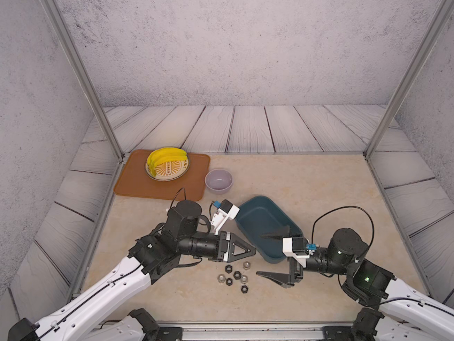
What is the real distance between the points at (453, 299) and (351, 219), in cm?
36.9
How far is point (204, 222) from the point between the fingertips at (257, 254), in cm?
16.9
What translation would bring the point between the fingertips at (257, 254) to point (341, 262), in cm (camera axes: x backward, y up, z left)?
7.8, 0.7, -16.8
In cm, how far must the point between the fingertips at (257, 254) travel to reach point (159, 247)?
23.2
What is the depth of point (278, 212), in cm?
96.8
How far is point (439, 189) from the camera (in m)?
0.861
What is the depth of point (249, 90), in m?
1.025
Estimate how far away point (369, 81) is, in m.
0.997
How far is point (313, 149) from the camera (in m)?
1.264
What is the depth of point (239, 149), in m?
1.256
